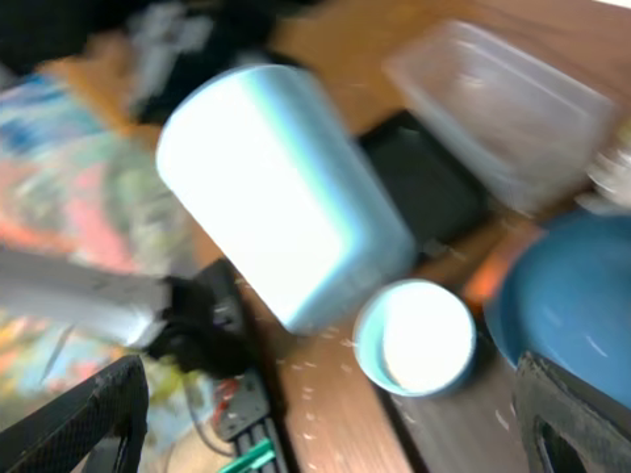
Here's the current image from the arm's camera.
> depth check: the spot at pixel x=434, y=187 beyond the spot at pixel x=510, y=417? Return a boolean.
True
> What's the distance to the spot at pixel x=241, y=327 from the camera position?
59.0 centimetres.
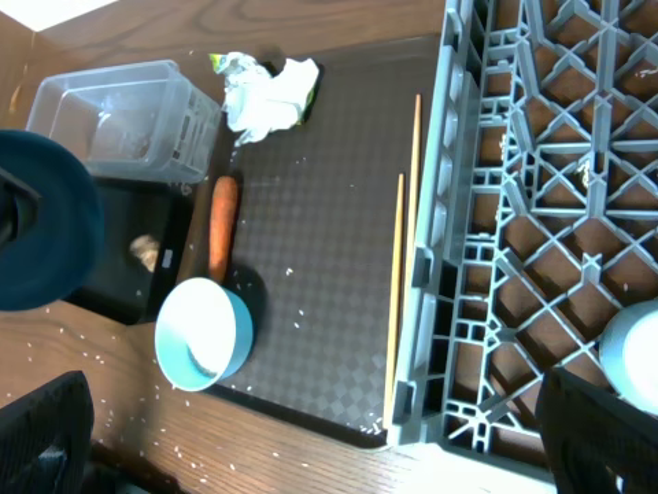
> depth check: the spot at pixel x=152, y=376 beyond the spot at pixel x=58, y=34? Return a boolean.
False
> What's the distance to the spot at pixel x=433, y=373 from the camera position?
36.0 centimetres.
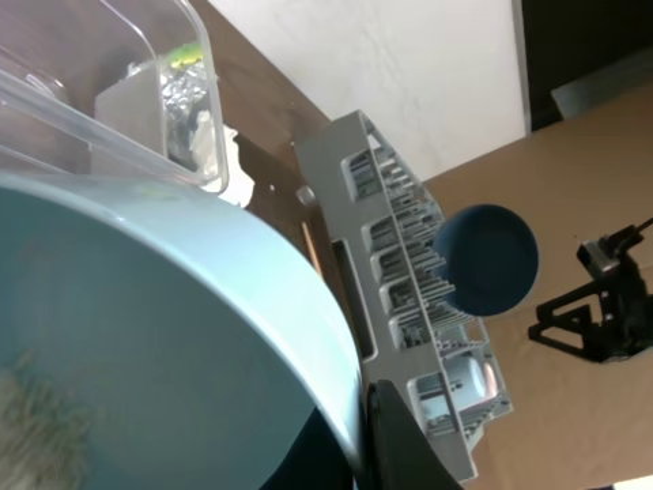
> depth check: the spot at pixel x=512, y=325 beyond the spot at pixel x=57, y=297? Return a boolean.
True
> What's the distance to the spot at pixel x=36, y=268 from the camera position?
12.2 centimetres.
